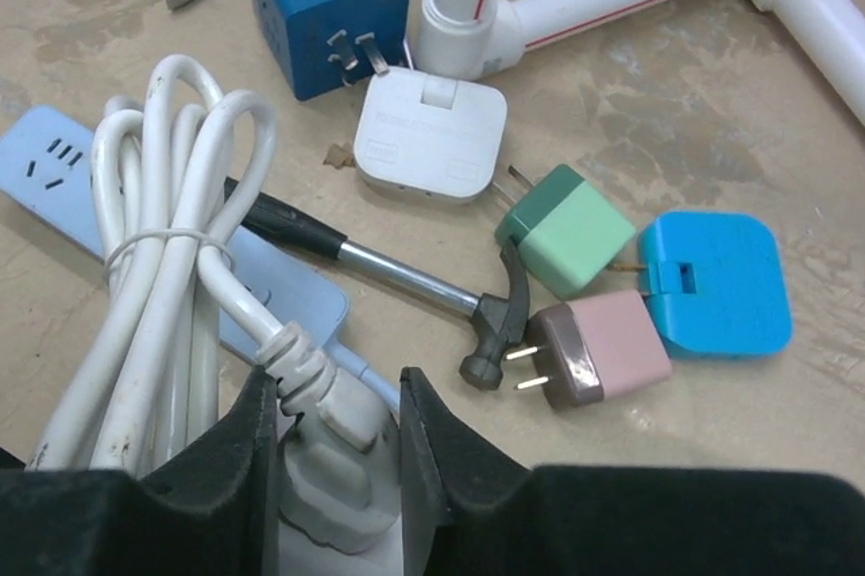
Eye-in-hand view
Question: Treated as a south-up map, would the blue plug at pixel [710, 255] lie to the south of the socket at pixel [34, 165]?
Options: yes | no
Answer: no

Question: If the robot exchanged the positions of the blue plug at pixel [710, 255] and the white plug at pixel [340, 502], would the white plug at pixel [340, 502] appear on the left or right of the blue plug at pixel [710, 255]?
Options: left | right
Answer: right

Question: If the gripper were directly over the socket but should be over the blue plug at pixel [710, 255], which way should it shift to correct the error, right or left?
Options: right | left
Answer: right

Question: Suppose a lens blur is added that grows stronger with distance from the camera. Which of the white plug at pixel [340, 502] or the socket would be more blurred?
Options: the socket | the white plug
Answer: the socket

Question: If the robot collected items in top-down order as shown in the photo, which of the blue plug at pixel [710, 255] or the white plug at pixel [340, 502] would be collected later?
Options: the white plug | the blue plug
Answer: the white plug

Question: Which way would a fan aimed from the socket at the white plug at pixel [340, 502] push the air, left or right as seen by the camera?
Options: left | right
Answer: right

